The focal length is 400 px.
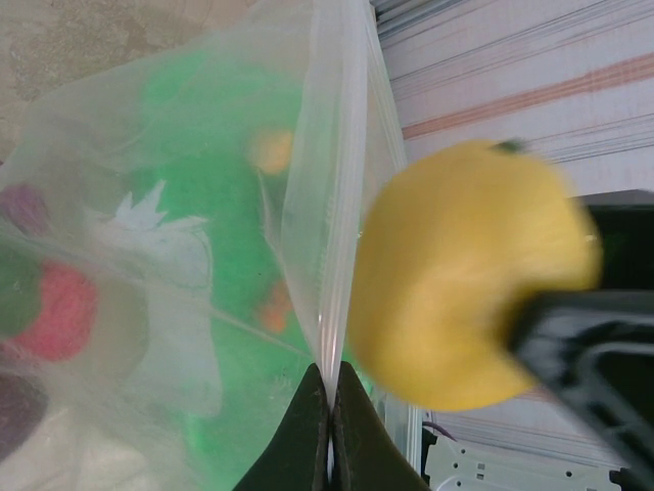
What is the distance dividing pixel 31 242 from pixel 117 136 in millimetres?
115

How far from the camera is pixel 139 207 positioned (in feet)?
1.124

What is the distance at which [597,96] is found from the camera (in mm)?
639

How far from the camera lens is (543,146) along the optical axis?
691 millimetres

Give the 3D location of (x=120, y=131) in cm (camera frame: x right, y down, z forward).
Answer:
(-17.9, -9.8, 34.9)

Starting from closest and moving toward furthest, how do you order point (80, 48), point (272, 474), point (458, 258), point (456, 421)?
point (272, 474), point (458, 258), point (80, 48), point (456, 421)

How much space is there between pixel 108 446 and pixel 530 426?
71.9 cm

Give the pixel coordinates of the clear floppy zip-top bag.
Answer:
[185, 235]

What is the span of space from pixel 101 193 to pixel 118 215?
0.021 meters

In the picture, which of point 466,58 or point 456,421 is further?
point 456,421

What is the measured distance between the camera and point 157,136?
365 mm

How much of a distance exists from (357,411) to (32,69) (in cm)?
38.1

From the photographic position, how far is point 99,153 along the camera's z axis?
0.335 m

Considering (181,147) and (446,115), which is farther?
(446,115)

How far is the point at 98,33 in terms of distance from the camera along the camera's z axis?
14.13 inches

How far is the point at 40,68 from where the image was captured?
319 mm

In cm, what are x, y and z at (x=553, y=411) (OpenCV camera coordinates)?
(41.5, 30.3, 70.9)

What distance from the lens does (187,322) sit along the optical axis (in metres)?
0.350
